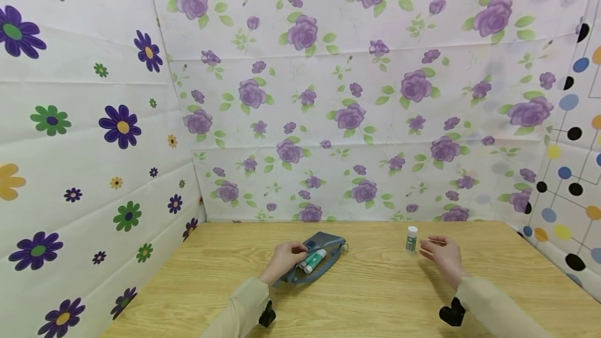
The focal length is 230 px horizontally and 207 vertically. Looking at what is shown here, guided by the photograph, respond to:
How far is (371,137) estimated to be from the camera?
682mm

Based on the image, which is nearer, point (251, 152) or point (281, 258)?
point (281, 258)

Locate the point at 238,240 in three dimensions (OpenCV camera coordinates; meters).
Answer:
(-0.202, 0.248, 0.730)

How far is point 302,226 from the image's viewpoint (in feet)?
2.53

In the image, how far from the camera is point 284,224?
30.95 inches

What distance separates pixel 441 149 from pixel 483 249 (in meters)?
0.31

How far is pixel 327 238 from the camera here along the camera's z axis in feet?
2.22

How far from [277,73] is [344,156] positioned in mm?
329

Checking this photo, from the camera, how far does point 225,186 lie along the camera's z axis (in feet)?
2.53

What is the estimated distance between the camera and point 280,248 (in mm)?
535

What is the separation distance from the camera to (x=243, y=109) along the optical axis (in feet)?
2.23

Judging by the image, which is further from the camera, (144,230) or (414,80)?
(414,80)

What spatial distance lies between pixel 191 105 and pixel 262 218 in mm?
457

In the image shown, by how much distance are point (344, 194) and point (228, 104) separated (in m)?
0.47

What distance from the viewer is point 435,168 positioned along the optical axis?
69.0 cm

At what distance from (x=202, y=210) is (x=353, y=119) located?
0.62 metres

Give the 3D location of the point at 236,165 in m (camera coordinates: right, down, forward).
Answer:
(-0.212, -0.015, 0.740)

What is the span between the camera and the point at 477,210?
28.19 inches

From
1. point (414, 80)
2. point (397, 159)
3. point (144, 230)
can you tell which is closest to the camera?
point (144, 230)

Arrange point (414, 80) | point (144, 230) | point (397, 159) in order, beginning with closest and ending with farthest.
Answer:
point (144, 230)
point (414, 80)
point (397, 159)

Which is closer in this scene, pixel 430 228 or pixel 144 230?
pixel 144 230

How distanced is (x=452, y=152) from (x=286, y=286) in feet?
2.01

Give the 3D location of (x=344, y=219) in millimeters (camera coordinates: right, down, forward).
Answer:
(142, 183, 772)
